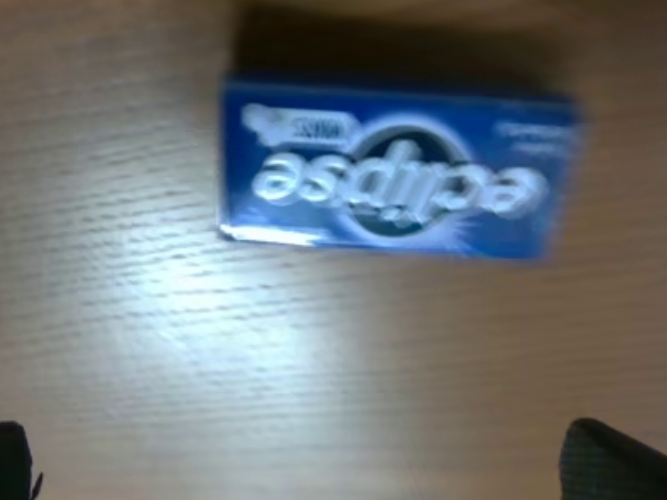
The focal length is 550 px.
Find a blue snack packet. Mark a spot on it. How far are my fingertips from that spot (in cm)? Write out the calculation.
Where the fingertips would meet: pixel (287, 464), depth ≈ 9.5 cm
Blue snack packet: pixel (367, 166), depth ≈ 12.1 cm
Forward = object depth - fingertip depth = 12.1 - 9.5 = 2.6 cm
Right of the fingertips ≈ 1.7 cm
Down from the fingertips ≈ -5.6 cm
Distance = √(forward² + right² + down²) = √(2.6² + 1.7² + (-5.6)²) = 6.4 cm
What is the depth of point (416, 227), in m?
0.127
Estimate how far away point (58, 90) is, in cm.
13.8
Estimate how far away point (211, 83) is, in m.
0.136
